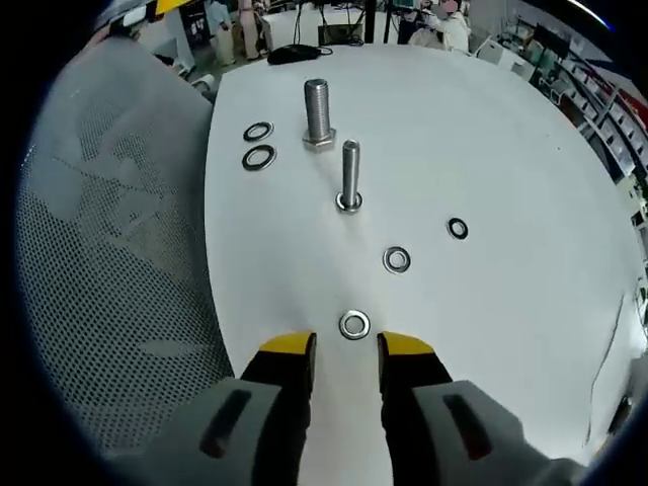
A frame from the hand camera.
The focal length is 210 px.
Does the small washer at pixel (349,334) span less than 4.3 cm in width? (Y/N)
Y

Quick one: is the small washer at pixel (349,334) farther from the lens than the smaller washer at pixel (264,126), or closer?
Closer

quick one: in the image, would the smaller washer at pixel (264,126) go down or up to get to the small washer at pixel (349,334)?
Down

